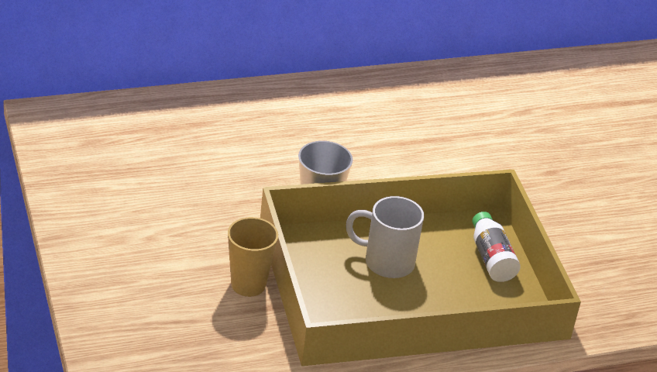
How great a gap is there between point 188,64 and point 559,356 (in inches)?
32.44

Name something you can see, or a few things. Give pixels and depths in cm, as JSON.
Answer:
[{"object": "mug", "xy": [390, 235], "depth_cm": 225.2}, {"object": "cup", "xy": [251, 254], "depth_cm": 218.1}]

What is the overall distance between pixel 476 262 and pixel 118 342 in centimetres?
56.1

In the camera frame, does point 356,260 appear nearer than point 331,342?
No

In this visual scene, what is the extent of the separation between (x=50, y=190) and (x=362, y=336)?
571mm

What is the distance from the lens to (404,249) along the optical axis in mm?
2269

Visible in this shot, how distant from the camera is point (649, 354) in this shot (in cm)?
226.0

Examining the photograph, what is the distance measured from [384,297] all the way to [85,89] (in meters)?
0.664

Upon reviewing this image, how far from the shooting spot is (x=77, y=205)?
2363 mm

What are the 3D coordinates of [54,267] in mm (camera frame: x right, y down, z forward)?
(-398, 119, 2252)

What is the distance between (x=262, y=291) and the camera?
2251 millimetres

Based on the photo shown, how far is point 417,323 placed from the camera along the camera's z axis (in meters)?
2.147

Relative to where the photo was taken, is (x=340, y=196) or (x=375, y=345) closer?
(x=375, y=345)

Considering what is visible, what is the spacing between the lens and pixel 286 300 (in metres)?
2.216

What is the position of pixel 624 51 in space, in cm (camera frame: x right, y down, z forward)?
(54.2, -24.7, 284.6)

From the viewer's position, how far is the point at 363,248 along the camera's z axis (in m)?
2.348

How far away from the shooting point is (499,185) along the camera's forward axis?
2.422 metres

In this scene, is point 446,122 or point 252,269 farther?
point 446,122
